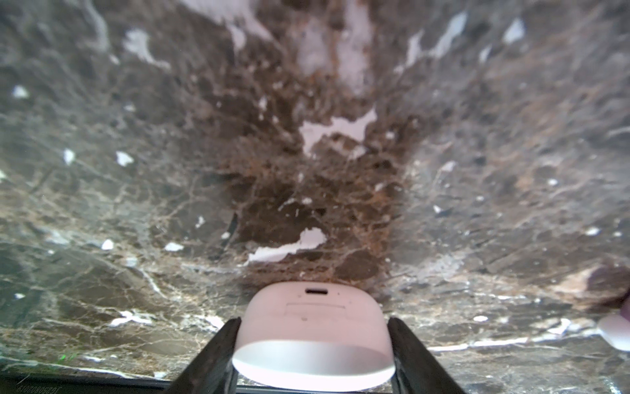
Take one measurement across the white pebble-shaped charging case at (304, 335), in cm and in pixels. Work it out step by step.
True size ≈ 5.4 cm
Opposite edges: (238, 330), (391, 343)
Size in pixels = √((391 − 238)² + (343 − 330)²) = 154 px
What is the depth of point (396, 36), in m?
0.046
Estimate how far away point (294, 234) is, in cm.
7.8
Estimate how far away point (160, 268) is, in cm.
9.1
